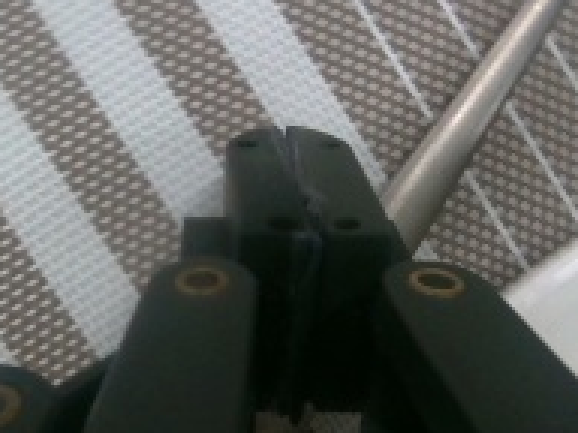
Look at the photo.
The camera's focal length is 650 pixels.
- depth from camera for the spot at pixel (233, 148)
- Its depth is about 10.0 centimeters.
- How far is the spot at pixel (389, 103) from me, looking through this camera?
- The spot at pixel (389, 103) sits about 10.9 centimeters away.
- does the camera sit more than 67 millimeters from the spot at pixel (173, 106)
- yes
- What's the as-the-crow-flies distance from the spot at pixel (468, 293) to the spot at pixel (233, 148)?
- It comes to 4.2 centimeters.
